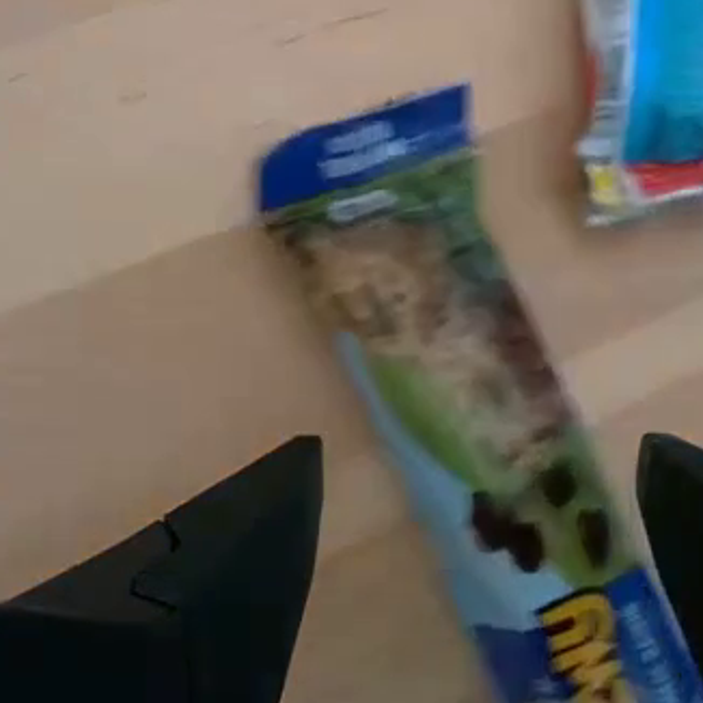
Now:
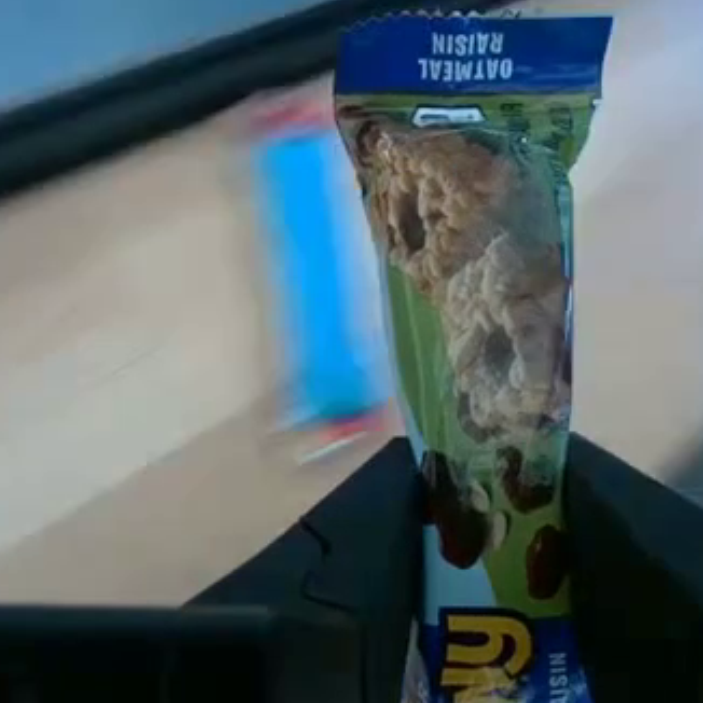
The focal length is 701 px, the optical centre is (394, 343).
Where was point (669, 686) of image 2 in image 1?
on the gripper
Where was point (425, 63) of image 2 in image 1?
moved
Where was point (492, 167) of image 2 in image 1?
moved
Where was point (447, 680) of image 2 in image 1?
moved
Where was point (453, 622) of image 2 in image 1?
moved
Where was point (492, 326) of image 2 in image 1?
moved
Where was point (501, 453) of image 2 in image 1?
moved
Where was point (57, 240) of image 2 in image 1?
out of view
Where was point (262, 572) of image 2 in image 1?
on the gripper
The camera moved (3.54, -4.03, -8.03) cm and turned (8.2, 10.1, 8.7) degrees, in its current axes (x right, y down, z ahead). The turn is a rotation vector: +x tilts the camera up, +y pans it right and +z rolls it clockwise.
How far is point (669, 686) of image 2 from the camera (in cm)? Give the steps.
In image 1: it moves with the camera, so can't triangulate
Depth by eye: about 6.0 cm
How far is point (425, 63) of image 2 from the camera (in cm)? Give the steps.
In image 1: it moved, so can't triangulate
Depth by eye: about 9.4 cm
